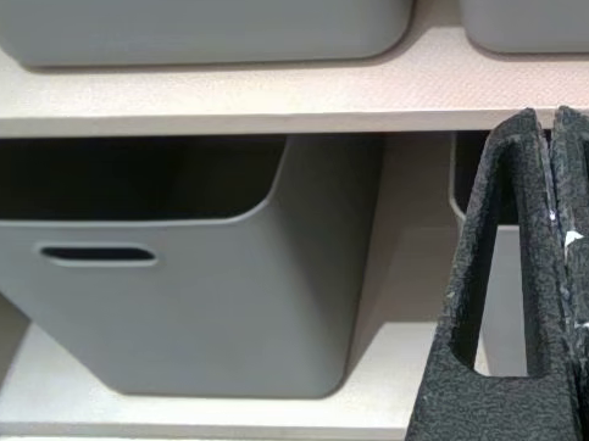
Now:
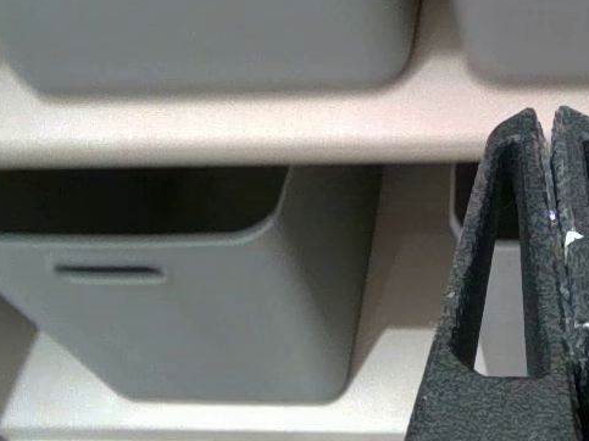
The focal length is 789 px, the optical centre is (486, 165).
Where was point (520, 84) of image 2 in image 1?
[521, 56]
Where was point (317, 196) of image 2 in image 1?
[314, 178]
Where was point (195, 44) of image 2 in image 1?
[186, 11]
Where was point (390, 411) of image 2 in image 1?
[389, 405]
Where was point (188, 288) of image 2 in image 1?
[180, 273]
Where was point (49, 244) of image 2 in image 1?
[36, 225]
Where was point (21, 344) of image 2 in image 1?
[12, 336]
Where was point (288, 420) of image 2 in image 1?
[283, 416]
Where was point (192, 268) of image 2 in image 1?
[183, 252]
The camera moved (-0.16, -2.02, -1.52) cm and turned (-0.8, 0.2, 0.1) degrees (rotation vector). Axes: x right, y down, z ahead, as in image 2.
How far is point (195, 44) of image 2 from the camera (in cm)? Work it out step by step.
In image 1: (186, 11)
Lens distortion: small
Without the rotation = (186, 11) rotated by (0.8, -0.2, -0.1) degrees = (182, 0)
Disparity in y = 0 − 44 = -44 px
Pixels from centre = 0 − 165 = -165 px
Depth = (focal length × move down − pixels from centre × move ahead) ÷ disparity = (789 × (-2.02) − (-165) × (-1.52)) ÷ (-44) = (-1593.78 − 250.8) ÷ (-44) = -1844.58 ÷ (-44) = 41.9 cm
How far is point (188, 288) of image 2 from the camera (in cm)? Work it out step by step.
In image 1: (180, 273)
Lens distortion: small
Without the rotation = (180, 273) rotated by (0.8, -0.2, -0.1) degrees = (178, 262)
Disparity in y = 262 − 288 = -26 px
Pixels from centre = 262 − 165 = 97 px
Depth = (focal length × move down − pixels from centre × move ahead) ÷ disparity = (789 × (-2.02) − 97 × (-1.52)) ÷ (-26) = (-1593.78 − (-147.44)) ÷ (-26) = -1446.34 ÷ (-26) = 55.6 cm
